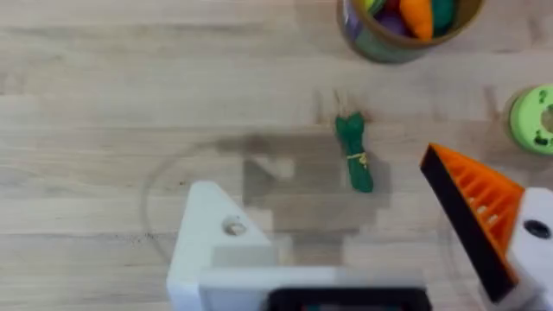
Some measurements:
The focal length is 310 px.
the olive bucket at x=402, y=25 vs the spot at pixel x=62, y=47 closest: the olive bucket at x=402, y=25
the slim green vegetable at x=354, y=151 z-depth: 39.8 centimetres
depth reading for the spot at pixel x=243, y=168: 41.8 centimetres
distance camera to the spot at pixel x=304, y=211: 41.0 centimetres
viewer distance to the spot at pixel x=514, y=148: 41.9 centimetres
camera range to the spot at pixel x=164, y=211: 41.0 centimetres
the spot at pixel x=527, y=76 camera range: 43.5 centimetres
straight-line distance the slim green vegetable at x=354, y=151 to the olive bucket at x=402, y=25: 16.0 centimetres
